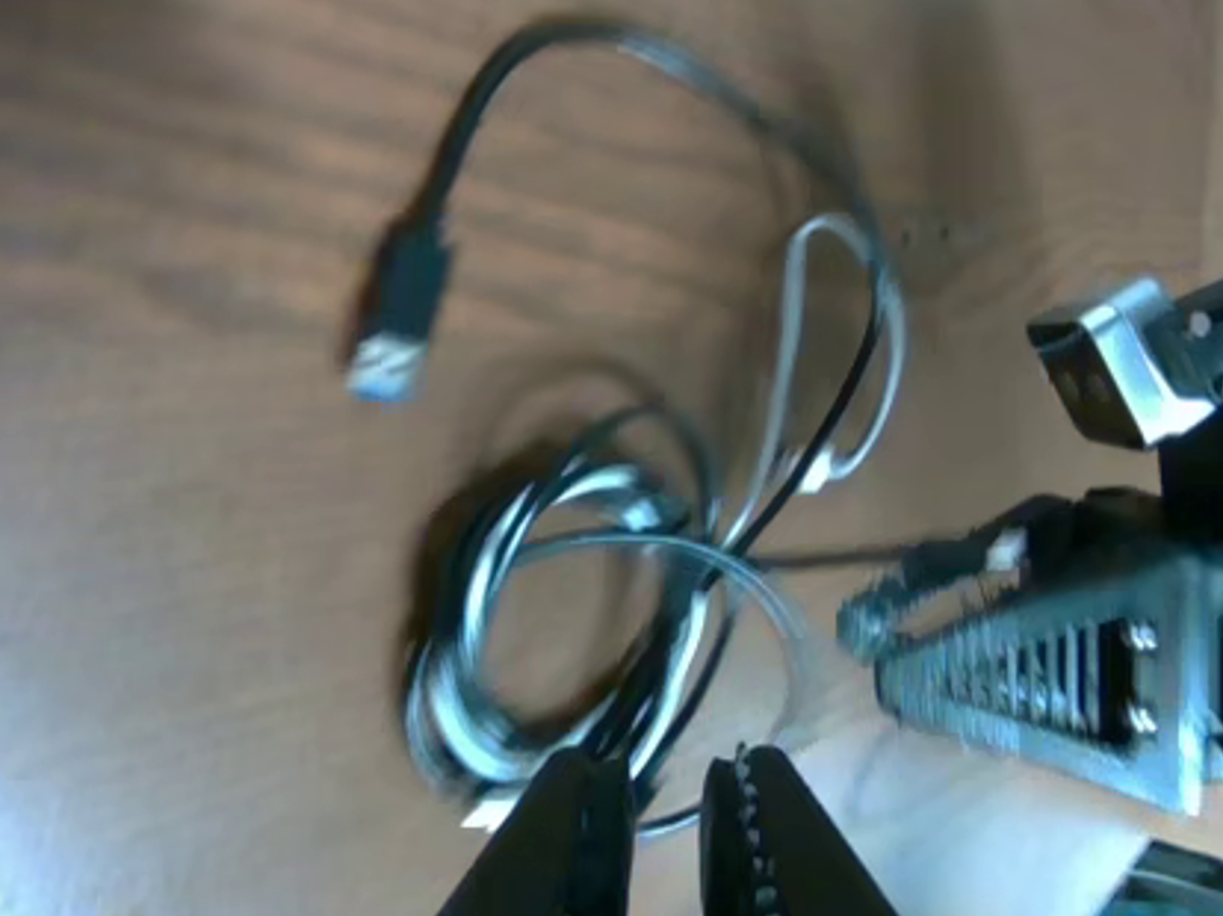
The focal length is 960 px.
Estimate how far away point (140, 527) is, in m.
0.191
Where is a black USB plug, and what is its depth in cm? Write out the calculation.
Location: (412, 258)
Edges: (373, 401), (426, 216)
Span in pixels = sqrt((426 - 373)**2 + (401 - 216)**2) = 192 px
Physical span ~ 4.6 cm
Distance from the camera = focal length * physical span / span in pixels = 960 * 4.6 / 192 = 23.0 cm
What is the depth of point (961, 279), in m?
0.465
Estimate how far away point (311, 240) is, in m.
0.213
